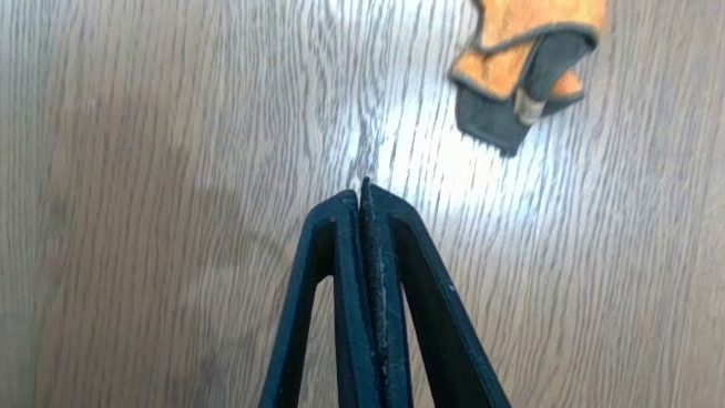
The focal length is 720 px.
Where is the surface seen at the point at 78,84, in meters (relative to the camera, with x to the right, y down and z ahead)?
(-0.214, -0.090, 0.518)

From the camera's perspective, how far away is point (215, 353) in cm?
54.0

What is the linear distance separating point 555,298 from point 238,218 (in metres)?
0.253

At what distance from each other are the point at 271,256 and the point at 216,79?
139 millimetres

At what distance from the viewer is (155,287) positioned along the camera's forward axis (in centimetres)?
53.3

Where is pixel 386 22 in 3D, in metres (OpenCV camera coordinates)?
(0.015, -0.134, 0.536)

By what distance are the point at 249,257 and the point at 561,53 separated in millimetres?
264

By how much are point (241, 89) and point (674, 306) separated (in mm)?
376

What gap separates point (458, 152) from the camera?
1.797 feet

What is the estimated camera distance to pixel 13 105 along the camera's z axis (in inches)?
20.26

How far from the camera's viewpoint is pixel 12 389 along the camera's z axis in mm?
528

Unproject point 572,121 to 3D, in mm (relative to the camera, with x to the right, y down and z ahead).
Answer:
(155, -63, 555)

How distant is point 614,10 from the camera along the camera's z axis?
0.553m

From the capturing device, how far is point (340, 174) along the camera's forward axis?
54.0 centimetres

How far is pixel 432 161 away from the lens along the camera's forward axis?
0.546 m

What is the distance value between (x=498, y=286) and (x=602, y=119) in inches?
5.85

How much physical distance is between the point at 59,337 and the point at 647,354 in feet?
1.514

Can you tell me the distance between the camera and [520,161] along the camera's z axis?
552mm
